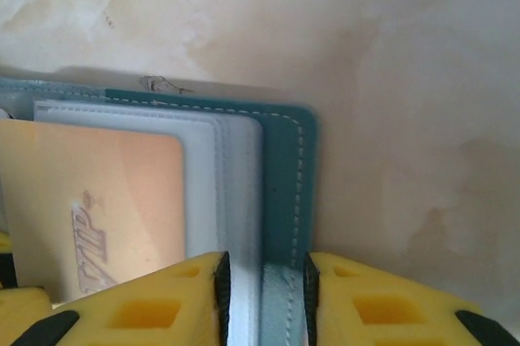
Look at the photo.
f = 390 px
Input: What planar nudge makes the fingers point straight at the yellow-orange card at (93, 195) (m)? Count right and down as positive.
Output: (-0.05, -0.01)
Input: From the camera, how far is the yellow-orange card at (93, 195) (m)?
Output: 0.10
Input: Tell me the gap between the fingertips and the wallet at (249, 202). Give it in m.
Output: 0.02
